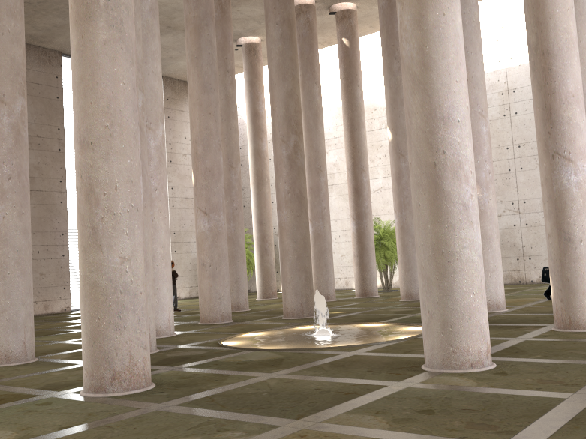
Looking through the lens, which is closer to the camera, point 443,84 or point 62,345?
point 443,84

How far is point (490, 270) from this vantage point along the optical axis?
48.8 feet

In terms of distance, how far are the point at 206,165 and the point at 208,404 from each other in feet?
34.2

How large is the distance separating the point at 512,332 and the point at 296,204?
6976 millimetres

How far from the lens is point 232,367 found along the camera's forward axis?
30.4 feet

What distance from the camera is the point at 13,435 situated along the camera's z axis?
6.08 metres

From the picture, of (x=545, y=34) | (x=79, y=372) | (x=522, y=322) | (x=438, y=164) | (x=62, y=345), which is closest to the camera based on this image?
(x=438, y=164)

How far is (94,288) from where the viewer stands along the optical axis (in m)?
7.83

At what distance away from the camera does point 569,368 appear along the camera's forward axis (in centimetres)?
758

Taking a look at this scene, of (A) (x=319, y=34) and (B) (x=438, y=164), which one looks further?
(A) (x=319, y=34)

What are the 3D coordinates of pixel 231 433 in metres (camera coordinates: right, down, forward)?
(-0.52, 1.80, 5.65)

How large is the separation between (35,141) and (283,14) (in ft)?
43.5

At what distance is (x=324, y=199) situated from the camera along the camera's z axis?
22574 millimetres

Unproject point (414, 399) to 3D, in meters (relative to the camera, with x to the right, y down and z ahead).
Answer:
(1.18, 1.75, 6.48)

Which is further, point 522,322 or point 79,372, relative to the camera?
point 522,322

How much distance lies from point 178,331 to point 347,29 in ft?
44.1

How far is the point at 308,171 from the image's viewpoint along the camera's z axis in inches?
892

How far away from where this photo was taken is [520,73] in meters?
25.0

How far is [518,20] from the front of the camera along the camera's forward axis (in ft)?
82.0

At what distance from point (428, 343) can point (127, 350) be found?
3.58 m

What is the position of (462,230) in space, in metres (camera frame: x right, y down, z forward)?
(2.01, 0.13, 7.89)

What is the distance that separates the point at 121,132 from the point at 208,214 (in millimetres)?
8661

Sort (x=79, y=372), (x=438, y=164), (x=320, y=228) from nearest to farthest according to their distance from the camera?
(x=438, y=164), (x=79, y=372), (x=320, y=228)
